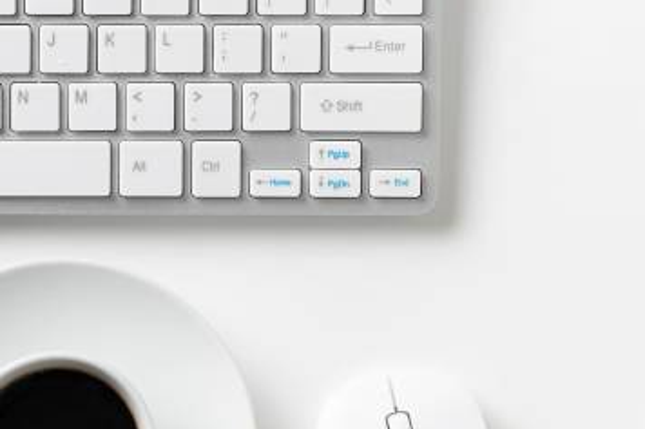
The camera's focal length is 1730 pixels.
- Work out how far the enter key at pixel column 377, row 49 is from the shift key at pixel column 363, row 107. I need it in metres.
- ~0.019 metres.
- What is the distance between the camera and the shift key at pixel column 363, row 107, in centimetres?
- ~55.7 centimetres.
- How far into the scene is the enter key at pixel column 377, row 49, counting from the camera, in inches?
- ~21.9 inches.
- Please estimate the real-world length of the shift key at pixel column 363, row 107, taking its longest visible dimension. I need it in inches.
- ~1.5 inches.
